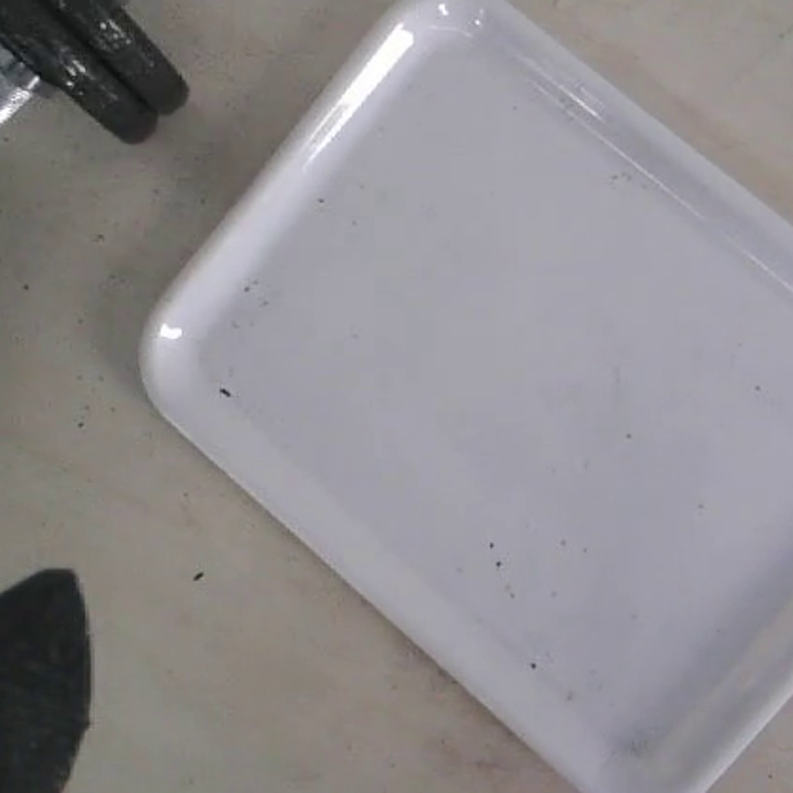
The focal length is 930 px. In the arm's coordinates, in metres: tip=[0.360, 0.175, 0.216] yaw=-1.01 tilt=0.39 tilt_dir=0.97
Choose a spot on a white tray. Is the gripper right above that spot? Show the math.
White tray: pixel (606, 436)
Where the gripper would land: (577, 480)
Gap right in the picture ≈ 0.010 m
Gap up in the picture ≈ 0.016 m
Picture right, in the arm's axes = (cos(yaw), sin(yaw)) = (cos(-1.01), sin(-1.01)) = (0.532, -0.847)
Picture up, in the arm's axes = (-sin(yaw), cos(yaw)) = (0.847, 0.532)
Move = gap right × picture right + gap up × picture up = 0.010 × (0.532, -0.847) + 0.016 × (0.847, 0.532) = (0.019, 0.000) m
Target = tip + move = (0.360, 0.175) + (0.019, 0.000) = (0.379, 0.175) m
Length of the move = √(0.019² + 0.000²) = 0.019 m
Lined up (within 0.02 m)? 0.019 < 0.02, so yes
